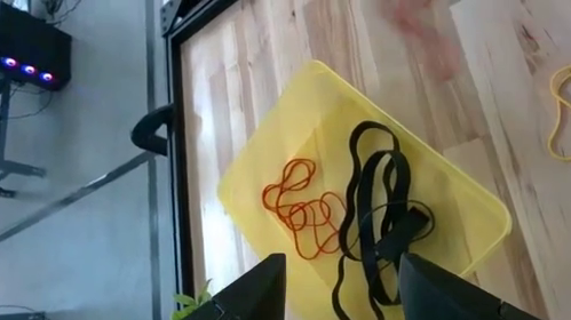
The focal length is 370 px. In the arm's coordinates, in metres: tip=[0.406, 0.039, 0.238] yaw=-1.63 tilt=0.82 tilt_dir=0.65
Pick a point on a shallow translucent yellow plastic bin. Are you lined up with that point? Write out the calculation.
Shallow translucent yellow plastic bin: at (319, 110)
Spot straight below the gripper: (500, 290)
Gap right in the picture: about -0.162 m
Gap up in the picture: about 0.202 m
Picture right, in the arm's axes = (cos(yaw), sin(yaw)) = (cos(-1.63), sin(-1.63)) = (-0.059, -0.998)
Picture up, in the arm's axes = (-sin(yaw), cos(yaw)) = (0.998, -0.059)
Move = gap right * picture right + gap up * picture up = -0.162 * (-0.059, -0.998) + 0.202 * (0.998, -0.059) = (0.211, 0.150) m
Target = tip + move = (0.406, 0.039) + (0.211, 0.150) = (0.617, 0.189) m
Length of the move = sqrt(0.211^2 + 0.150^2) = 0.259 m
Lined up (within 0.02 m)? 0.259 >= 0.02, so no
